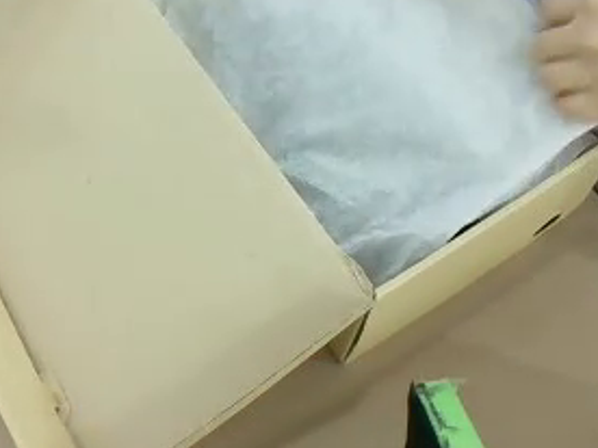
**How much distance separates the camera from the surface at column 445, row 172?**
43.7 cm

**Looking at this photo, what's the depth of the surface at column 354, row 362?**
49.3 cm

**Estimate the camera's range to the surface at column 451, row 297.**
50.8 cm

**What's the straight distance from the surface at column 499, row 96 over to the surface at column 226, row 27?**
18.0 cm

